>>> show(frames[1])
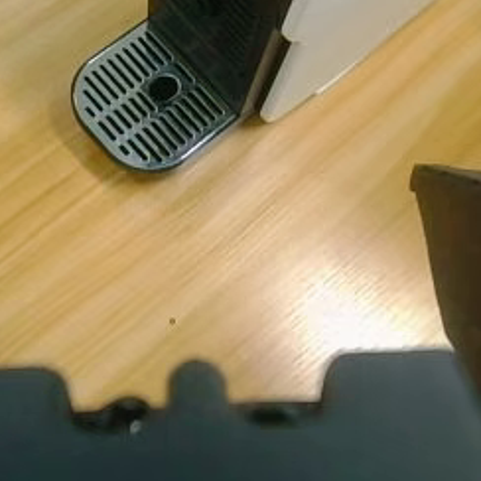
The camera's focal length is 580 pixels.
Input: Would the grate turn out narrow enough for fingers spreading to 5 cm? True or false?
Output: false
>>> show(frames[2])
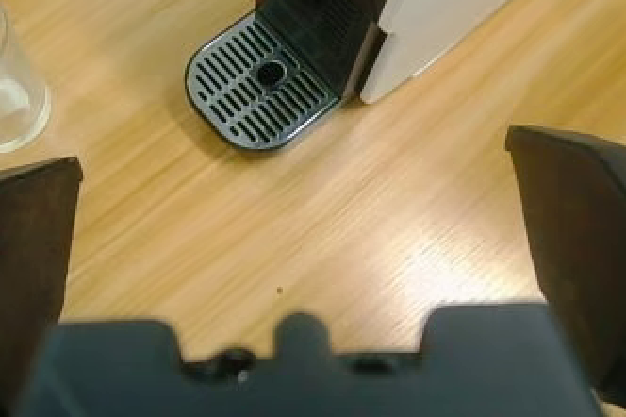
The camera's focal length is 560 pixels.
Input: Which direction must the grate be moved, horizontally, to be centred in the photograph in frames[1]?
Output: right
